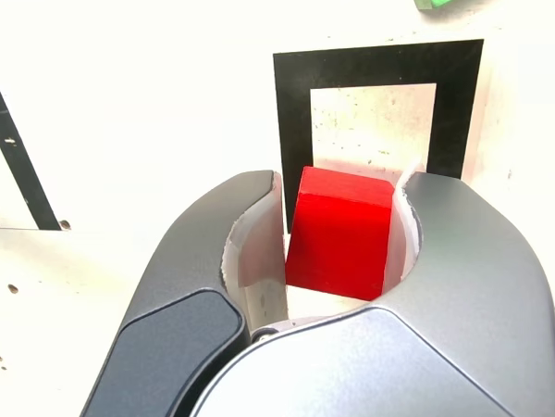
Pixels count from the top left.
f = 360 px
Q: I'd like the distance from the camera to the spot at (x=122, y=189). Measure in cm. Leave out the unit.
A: 23.7
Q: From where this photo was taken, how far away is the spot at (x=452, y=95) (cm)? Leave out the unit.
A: 17.5
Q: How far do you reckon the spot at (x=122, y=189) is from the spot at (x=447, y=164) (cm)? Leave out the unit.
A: 19.8
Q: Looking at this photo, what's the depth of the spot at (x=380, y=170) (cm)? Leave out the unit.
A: 20.0
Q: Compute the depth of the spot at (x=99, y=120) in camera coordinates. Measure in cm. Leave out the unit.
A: 21.5
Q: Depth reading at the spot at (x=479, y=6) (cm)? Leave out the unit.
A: 15.6
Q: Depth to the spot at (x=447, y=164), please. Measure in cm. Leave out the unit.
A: 19.2
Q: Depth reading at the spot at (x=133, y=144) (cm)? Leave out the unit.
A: 21.9
